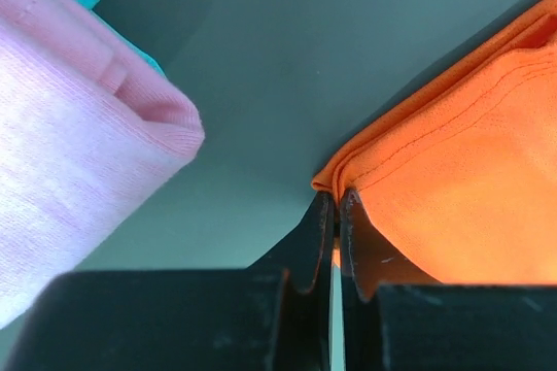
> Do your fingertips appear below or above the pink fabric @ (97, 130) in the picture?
below
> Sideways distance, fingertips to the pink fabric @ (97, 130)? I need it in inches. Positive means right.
-1.8
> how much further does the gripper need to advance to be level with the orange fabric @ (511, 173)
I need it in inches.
0.4
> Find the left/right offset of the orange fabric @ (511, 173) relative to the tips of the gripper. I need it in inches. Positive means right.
2.6
